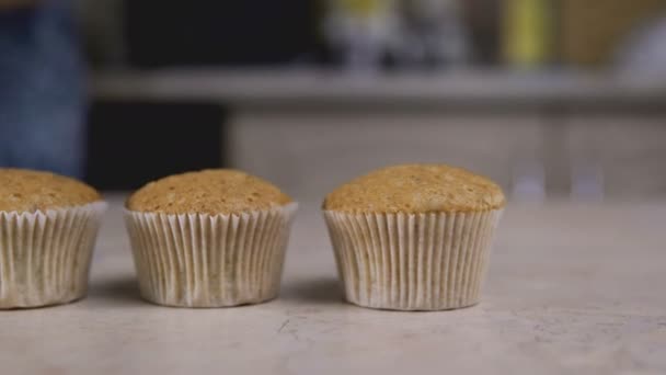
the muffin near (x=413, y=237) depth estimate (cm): 52.2
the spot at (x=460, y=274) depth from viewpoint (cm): 52.8
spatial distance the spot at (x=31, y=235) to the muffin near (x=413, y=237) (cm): 15.1
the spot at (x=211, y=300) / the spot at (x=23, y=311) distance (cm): 7.4
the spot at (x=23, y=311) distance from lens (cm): 52.0
